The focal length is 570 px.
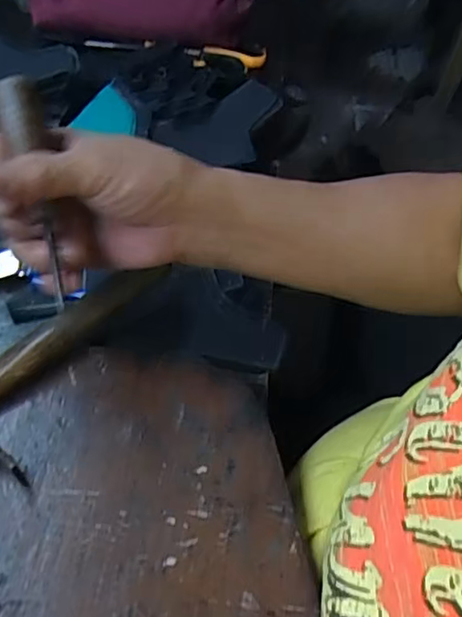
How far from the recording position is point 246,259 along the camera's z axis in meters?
0.33

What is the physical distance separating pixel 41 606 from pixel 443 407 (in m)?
0.21

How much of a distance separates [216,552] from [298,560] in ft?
0.14

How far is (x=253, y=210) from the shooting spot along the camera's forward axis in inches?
12.28

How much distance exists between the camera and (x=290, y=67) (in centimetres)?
178.1

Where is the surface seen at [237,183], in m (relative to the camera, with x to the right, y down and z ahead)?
(0.003, -0.068, 0.311)

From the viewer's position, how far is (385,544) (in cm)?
25.4

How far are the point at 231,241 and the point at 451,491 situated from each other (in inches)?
6.38

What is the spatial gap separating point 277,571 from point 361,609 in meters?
0.06

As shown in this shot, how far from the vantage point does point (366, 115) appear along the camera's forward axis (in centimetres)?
172.2

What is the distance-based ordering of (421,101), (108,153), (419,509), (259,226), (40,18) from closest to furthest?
(419,509) → (108,153) → (259,226) → (40,18) → (421,101)

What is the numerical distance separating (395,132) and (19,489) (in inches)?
65.98

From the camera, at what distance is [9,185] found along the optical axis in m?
0.25

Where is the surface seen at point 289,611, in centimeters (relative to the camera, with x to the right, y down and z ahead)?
(2.8, 14.8, 29.2)

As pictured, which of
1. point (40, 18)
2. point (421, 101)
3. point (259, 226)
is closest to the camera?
point (259, 226)

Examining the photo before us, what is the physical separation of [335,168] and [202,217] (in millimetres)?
1412

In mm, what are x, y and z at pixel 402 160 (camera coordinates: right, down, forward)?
(516, -451, 1754)

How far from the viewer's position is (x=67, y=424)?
1.095 feet

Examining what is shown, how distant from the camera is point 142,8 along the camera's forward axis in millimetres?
557

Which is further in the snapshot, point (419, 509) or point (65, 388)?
point (65, 388)

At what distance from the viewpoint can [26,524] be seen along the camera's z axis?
0.30 m

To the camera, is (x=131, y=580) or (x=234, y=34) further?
(x=234, y=34)

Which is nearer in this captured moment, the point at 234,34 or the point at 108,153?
the point at 108,153
